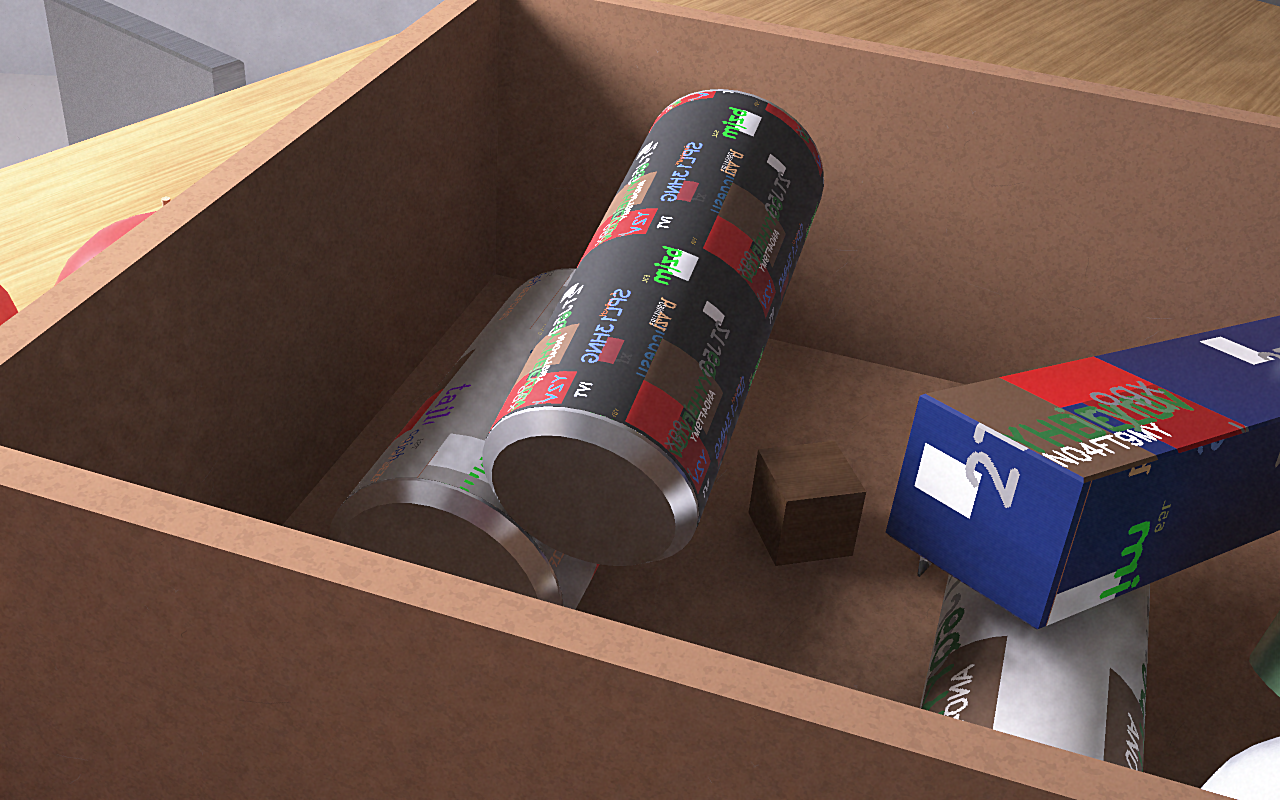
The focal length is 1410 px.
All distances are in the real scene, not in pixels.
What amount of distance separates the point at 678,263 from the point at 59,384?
0.143 m

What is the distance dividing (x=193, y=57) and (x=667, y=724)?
167.4 cm

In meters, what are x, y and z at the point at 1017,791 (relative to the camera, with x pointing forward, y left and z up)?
(0.216, -0.058, -0.060)

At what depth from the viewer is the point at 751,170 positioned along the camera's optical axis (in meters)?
0.369

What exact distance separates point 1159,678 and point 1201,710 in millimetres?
14

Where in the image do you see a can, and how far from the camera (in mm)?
(658, 334), 325 mm

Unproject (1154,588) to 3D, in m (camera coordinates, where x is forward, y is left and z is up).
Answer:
(0.432, -0.158, -0.058)

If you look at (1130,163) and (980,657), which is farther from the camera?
(1130,163)

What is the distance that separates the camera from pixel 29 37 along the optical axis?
2.873 metres

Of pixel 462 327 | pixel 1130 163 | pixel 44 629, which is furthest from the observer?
pixel 462 327

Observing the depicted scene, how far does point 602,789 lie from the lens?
0.247 m

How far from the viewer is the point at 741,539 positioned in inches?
17.18

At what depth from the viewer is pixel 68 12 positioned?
1.854 meters

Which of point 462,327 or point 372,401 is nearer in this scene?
point 372,401

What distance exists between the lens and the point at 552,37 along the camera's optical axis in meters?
0.494

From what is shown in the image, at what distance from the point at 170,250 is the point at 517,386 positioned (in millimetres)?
89

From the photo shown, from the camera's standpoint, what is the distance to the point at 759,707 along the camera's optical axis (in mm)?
224

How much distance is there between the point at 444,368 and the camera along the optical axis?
19.70 inches
